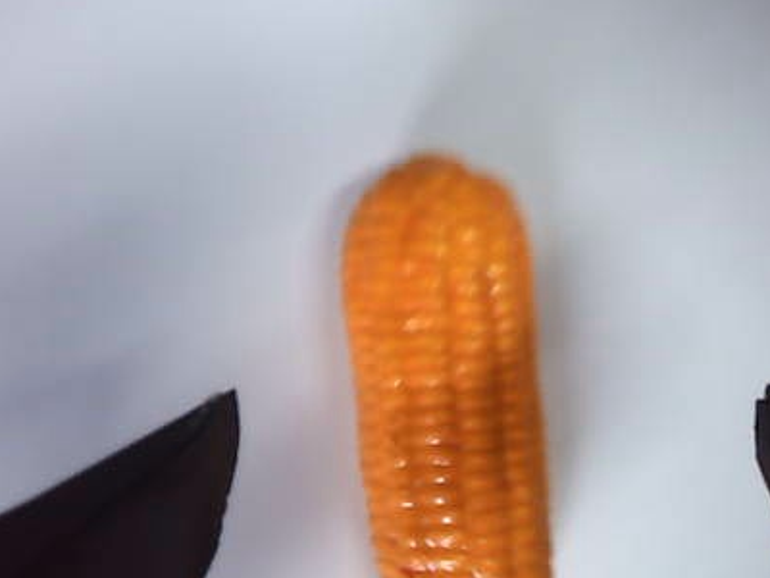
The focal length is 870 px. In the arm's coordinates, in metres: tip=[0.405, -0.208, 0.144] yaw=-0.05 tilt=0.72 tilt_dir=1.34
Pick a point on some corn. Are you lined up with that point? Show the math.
Corn: pixel (445, 417)
Going straight down, the gripper lands at: (457, 464)
Gap right in the picture ≈ -0.003 m
Gap up in the picture ≈ 0.010 m
Picture right, in the arm's axes = (cos(yaw), sin(yaw)) = (cos(-0.05), sin(-0.05)) = (0.999, -0.050)
Picture up, in the arm's axes = (-sin(yaw), cos(yaw)) = (0.050, 0.999)
Move = gap right × picture right + gap up × picture up = -0.003 × (0.999, -0.050) + 0.010 × (0.050, 0.999) = (-0.002, 0.010) m
Target = tip + move = (0.405, -0.208) + (-0.002, 0.010) = (0.403, -0.198) m
Distance to move = √((-0.002)² + 0.010²) = 0.010 m
Lined up (within 0.02 m)? 0.010 < 0.02, so yes
